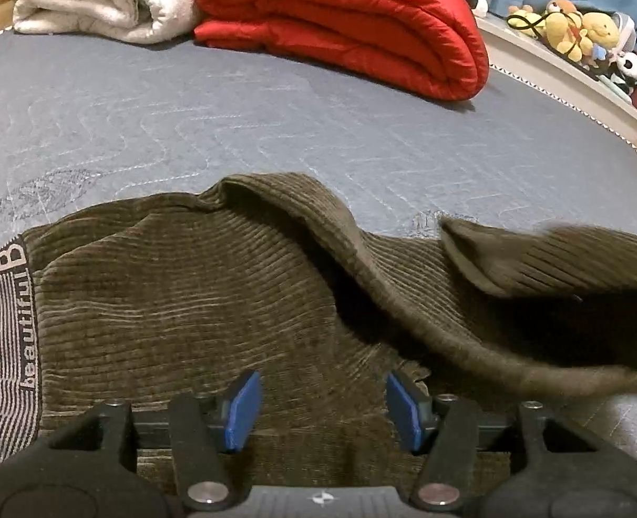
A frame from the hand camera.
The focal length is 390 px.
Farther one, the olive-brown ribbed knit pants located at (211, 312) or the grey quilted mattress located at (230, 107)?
The more distant is the grey quilted mattress.

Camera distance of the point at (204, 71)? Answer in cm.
The point at (204, 71) sits about 59.1 cm away.

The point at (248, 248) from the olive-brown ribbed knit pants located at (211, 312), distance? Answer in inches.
2.4 in or so.

